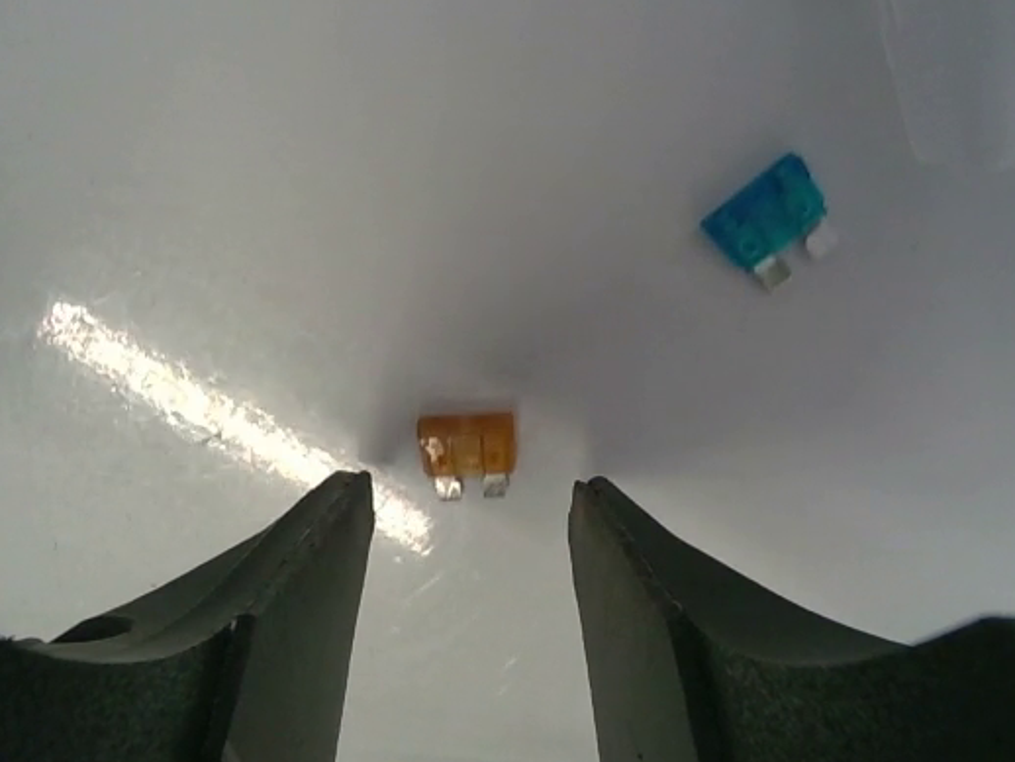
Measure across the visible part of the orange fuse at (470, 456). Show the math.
True span ≈ 1.8 cm
Opposite edges: (423, 458), (517, 455)
Span in the image = √((517 − 423)² + (458 − 455)²) = 94 px
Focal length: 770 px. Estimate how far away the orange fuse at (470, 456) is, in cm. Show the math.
Depth = focal length × true span ÷ span in the image = 770 × 1.8 ÷ 94 = 14.7 cm
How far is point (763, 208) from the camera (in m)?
0.130
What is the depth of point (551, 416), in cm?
15.0
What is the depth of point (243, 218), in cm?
13.7
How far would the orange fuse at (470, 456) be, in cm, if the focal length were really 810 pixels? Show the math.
Depth = focal length × true span ÷ span in the image = 810 × 1.8 ÷ 94 = 15.5 cm
